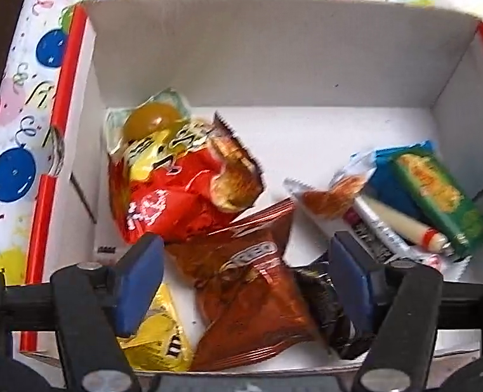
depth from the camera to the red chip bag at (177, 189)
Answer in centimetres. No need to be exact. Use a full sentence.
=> Seen from the camera, the red chip bag at (177, 189) lies at a depth of 27 cm.
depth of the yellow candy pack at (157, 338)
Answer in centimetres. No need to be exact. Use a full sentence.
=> Seen from the camera, the yellow candy pack at (157, 338) lies at a depth of 26 cm.
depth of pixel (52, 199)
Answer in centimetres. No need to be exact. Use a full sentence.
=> Seen from the camera, pixel (52, 199) lies at a depth of 21 cm.
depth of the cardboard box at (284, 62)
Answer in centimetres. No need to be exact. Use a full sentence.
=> Seen from the camera, the cardboard box at (284, 62) lies at a depth of 33 cm.
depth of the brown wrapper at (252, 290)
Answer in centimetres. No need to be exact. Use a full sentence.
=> Seen from the camera, the brown wrapper at (252, 290) lies at a depth of 26 cm.
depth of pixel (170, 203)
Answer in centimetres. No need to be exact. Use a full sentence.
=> Seen from the camera, pixel (170, 203) lies at a depth of 26 cm.
